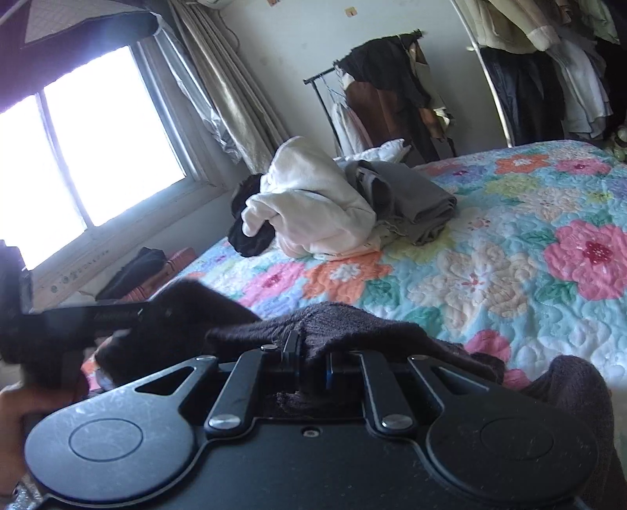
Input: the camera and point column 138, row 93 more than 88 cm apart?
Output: yes
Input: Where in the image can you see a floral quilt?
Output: column 509, row 255
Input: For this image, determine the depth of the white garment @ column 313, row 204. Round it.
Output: 46 cm
